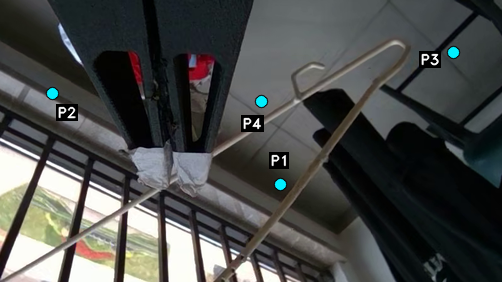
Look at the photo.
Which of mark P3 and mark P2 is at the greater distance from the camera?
Mark P3
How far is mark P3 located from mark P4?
Roughly 0.78 m
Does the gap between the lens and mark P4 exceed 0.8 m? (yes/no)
Yes
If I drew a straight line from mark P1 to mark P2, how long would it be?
Roughly 1.00 m
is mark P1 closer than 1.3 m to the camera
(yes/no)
No
